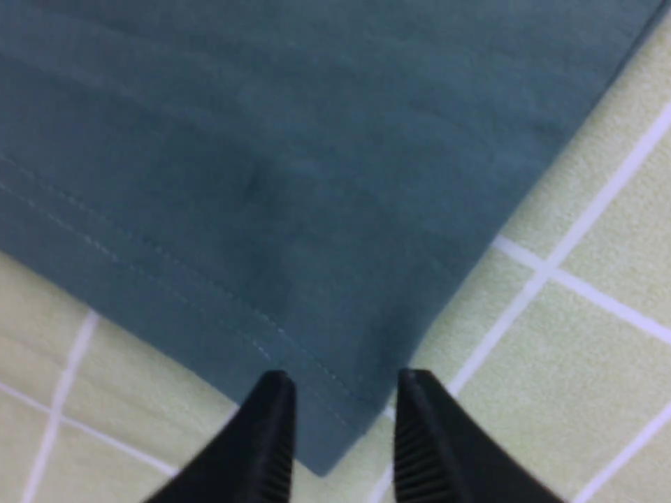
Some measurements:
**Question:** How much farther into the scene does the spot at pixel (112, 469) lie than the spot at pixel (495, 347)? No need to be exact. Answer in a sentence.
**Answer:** From the camera, the spot at pixel (112, 469) is more distant than the spot at pixel (495, 347) by 0.03 m.

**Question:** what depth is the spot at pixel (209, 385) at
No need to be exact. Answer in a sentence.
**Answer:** From where the picture was taken, the spot at pixel (209, 385) is about 0.15 m away.

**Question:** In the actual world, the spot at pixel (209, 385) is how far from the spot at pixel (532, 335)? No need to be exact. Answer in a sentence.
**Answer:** The straight-line distance between the spot at pixel (209, 385) and the spot at pixel (532, 335) is 0.07 m.

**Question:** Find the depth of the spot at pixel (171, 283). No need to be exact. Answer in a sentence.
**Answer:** The distance from the camera to the spot at pixel (171, 283) is 0.14 m.

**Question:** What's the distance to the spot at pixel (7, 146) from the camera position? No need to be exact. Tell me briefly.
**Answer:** The spot at pixel (7, 146) sits 0.13 m from the camera.

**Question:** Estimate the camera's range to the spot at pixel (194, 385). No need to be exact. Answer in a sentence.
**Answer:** The image puts the spot at pixel (194, 385) at a depth of 0.15 m.

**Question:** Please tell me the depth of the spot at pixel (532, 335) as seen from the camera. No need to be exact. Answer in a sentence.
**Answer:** The spot at pixel (532, 335) appears at a camera distance of 0.13 m.

